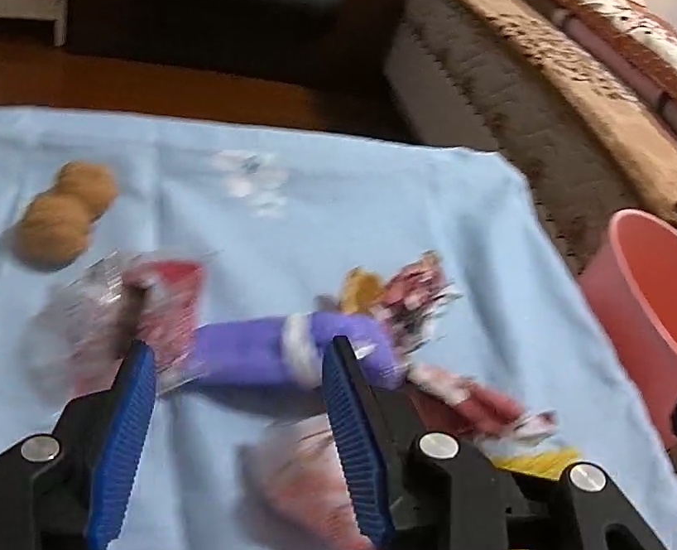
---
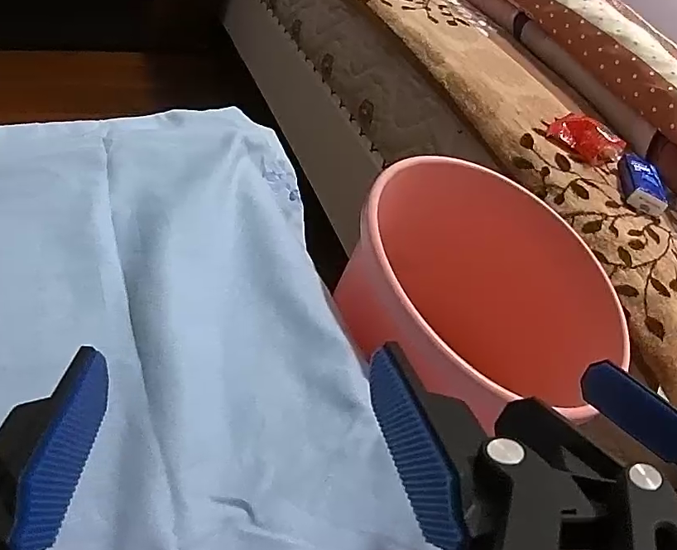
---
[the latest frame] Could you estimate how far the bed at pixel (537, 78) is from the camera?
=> The depth of the bed at pixel (537, 78) is 27.1 inches.
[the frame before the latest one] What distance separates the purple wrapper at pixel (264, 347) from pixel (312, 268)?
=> The actual distance between the purple wrapper at pixel (264, 347) and pixel (312, 268) is close to 3.6 inches.
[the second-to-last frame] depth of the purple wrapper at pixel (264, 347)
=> The distance between the lens and the purple wrapper at pixel (264, 347) is 8.7 inches.
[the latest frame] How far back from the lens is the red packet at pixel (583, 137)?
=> Relative to the camera, the red packet at pixel (583, 137) sits at a depth of 21.7 inches.
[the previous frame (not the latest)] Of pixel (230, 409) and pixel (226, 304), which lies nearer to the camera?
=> When pixel (230, 409) and pixel (226, 304) are compared by distance to the camera, the closer is pixel (230, 409).
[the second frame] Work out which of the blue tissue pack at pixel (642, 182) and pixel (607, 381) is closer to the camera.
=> Checking the blue tissue pack at pixel (642, 182) against pixel (607, 381), the one with less depth is pixel (607, 381).
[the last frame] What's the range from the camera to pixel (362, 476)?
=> The camera sees pixel (362, 476) at a depth of 9.2 inches.
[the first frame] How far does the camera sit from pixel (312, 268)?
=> From the lens, pixel (312, 268) is about 11.9 inches away.
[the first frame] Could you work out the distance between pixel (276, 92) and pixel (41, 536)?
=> Measured in 3D, the distance from pixel (276, 92) to pixel (41, 536) is 56.6 inches.
